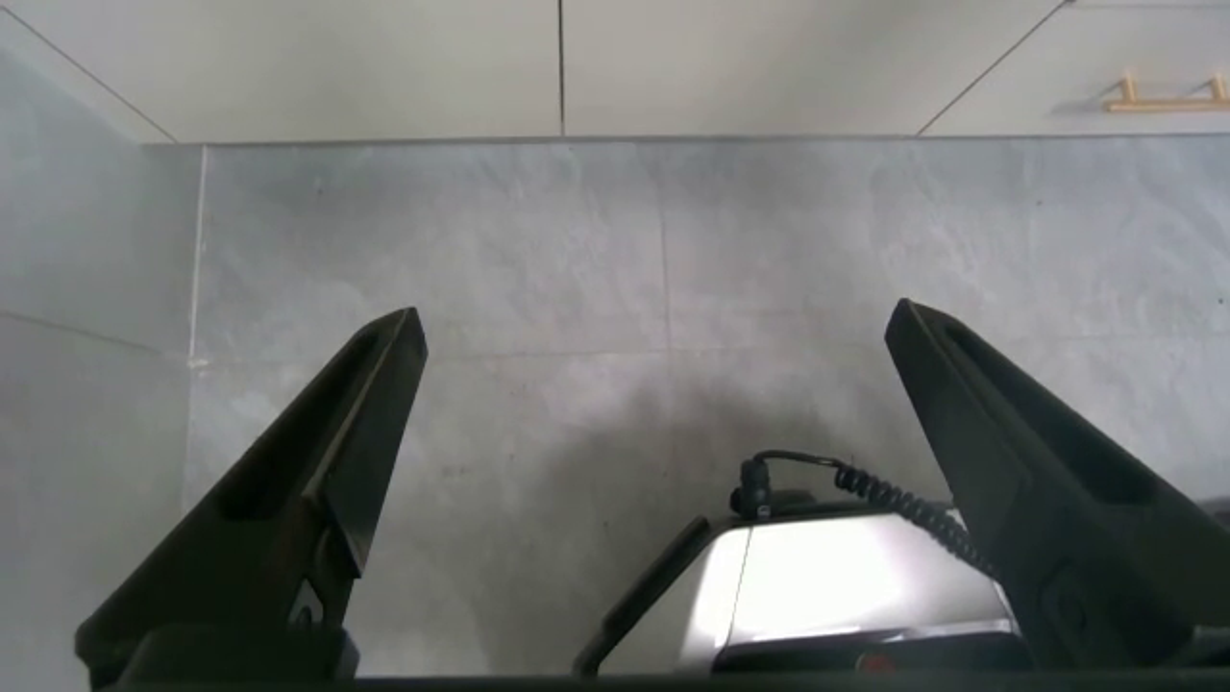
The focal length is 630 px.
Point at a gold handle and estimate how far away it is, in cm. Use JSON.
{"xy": [1129, 104], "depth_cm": 64.6}
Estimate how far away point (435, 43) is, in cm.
51.1
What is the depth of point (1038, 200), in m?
0.83
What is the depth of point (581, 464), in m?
0.72
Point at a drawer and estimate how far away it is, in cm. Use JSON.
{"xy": [688, 68], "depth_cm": 56.5}
